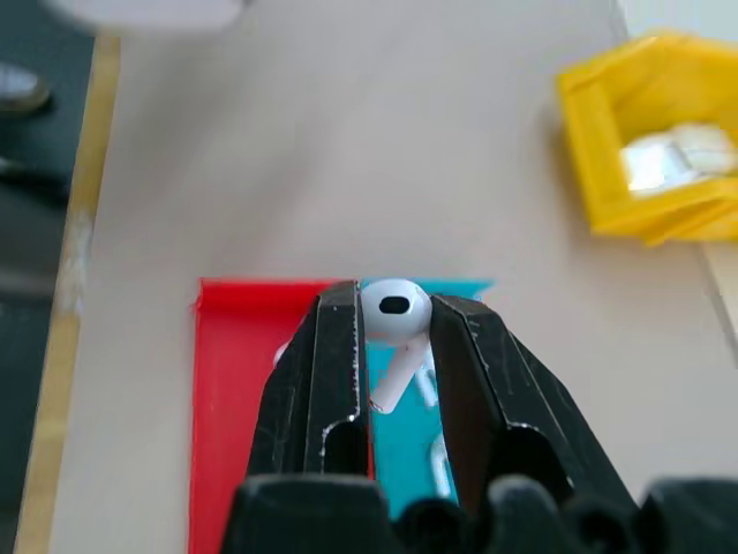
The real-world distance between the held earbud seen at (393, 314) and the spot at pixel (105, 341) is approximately 17.5 cm.
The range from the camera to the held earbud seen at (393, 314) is 9.7 cm.
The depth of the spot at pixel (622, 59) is 31.0 cm.
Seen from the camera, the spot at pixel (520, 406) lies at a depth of 6.2 cm.
